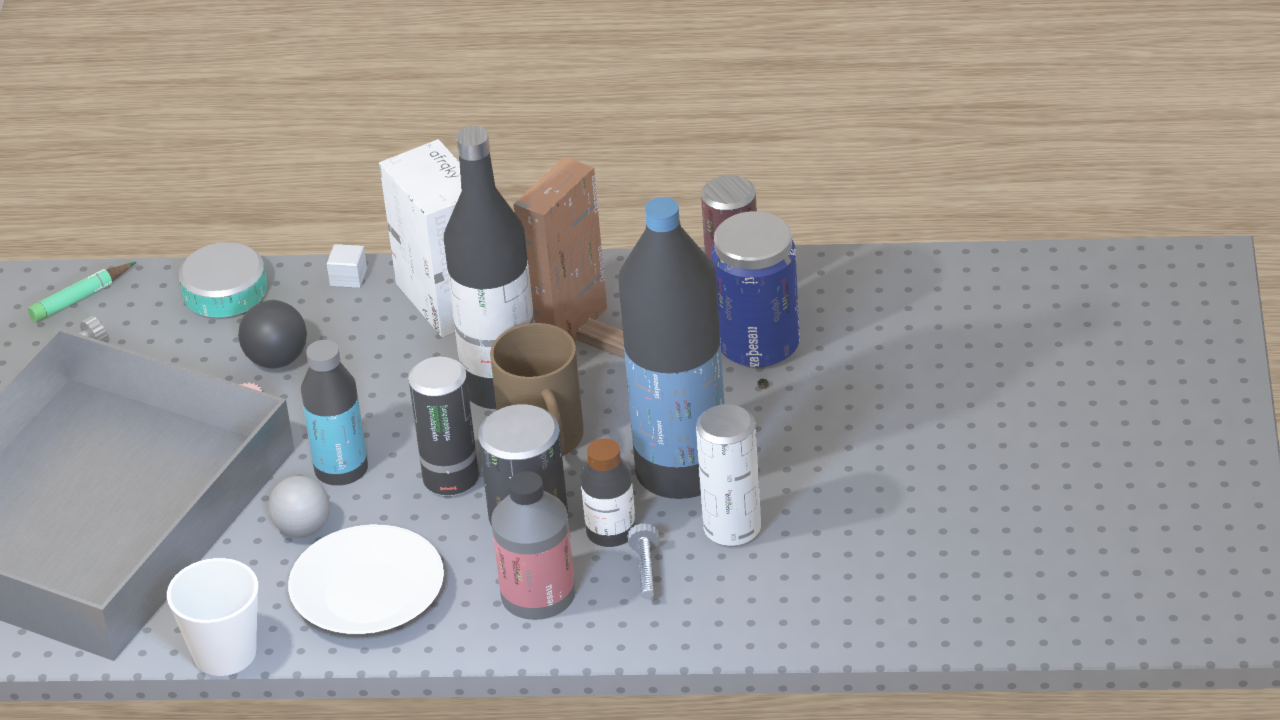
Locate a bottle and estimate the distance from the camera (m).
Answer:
(607,494), 3.311 m

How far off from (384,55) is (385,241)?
0.417 meters

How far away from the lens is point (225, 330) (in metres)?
3.624

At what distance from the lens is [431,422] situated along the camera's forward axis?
3.355 metres

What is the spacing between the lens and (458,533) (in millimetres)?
3380

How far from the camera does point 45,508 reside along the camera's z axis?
11.281 feet

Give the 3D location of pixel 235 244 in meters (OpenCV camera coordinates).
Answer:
(-0.406, -0.116, 3.670)

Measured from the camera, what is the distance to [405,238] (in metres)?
3.578

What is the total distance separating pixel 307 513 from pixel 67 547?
0.764 ft

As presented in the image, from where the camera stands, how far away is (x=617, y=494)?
3.314 metres

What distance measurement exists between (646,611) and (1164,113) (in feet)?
6.087

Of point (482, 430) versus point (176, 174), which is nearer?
point (482, 430)

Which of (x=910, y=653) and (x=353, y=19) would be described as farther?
(x=353, y=19)

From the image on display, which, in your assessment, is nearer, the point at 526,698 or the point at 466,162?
the point at 466,162

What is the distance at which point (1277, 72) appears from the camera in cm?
496.6

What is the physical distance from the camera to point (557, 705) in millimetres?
4154

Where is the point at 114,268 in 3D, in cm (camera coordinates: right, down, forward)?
(-53.0, -9.2, 368.7)

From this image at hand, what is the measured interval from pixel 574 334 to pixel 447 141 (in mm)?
1436
